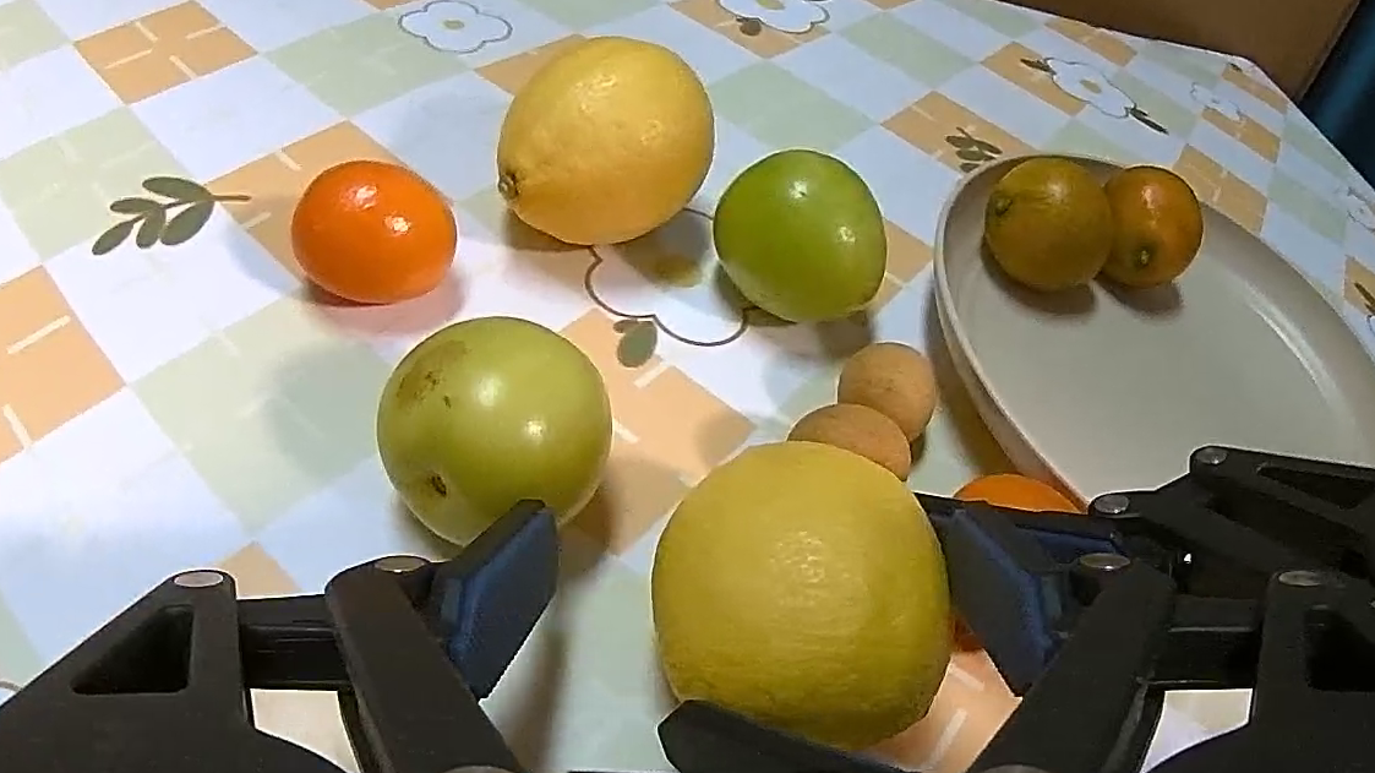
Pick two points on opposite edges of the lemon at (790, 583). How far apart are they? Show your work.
Actual size ≈ 5.2 cm
Opposite edges: (659, 543), (952, 632)
Size in the image = √((952 - 659)² + (632 - 543)²) = 306 px
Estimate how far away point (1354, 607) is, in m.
0.080
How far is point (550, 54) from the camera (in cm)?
33.2
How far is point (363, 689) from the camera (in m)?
0.074
